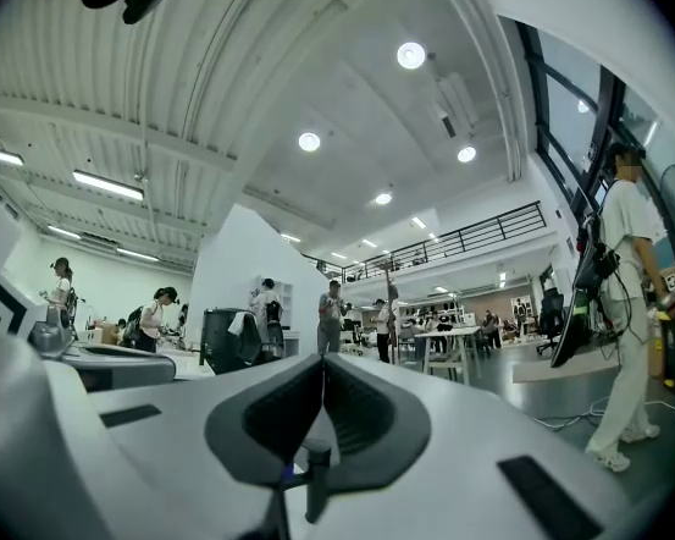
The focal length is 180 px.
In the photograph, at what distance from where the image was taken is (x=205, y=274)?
8.823 feet

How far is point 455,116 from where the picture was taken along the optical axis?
10.739 ft

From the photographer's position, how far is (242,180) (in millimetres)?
1777

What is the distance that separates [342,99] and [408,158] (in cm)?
269.3

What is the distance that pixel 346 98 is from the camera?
3.397m

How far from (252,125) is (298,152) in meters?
4.197

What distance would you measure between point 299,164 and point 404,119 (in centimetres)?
333.8

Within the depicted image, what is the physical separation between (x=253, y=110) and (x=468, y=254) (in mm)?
6166

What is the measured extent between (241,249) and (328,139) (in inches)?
151.06

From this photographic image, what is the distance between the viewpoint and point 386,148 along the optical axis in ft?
15.623

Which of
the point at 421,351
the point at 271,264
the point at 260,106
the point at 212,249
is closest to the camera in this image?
the point at 260,106

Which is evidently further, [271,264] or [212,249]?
[271,264]

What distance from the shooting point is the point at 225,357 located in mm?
2115

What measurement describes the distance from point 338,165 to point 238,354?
18.695 ft

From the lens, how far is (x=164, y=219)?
245.3 centimetres

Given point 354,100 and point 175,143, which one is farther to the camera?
point 354,100

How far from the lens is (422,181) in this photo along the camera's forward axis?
586.9 cm

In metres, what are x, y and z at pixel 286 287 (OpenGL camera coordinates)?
(-1.245, -0.441, -4.388)

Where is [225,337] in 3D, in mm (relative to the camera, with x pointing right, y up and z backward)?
(-1495, -932, -2168)

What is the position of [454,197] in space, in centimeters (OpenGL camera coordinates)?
(425.1, 255.5, -583.1)

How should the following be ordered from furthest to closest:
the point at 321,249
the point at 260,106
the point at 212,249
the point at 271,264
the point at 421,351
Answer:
1. the point at 321,249
2. the point at 271,264
3. the point at 212,249
4. the point at 421,351
5. the point at 260,106

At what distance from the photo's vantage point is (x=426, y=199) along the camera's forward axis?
6.256 meters
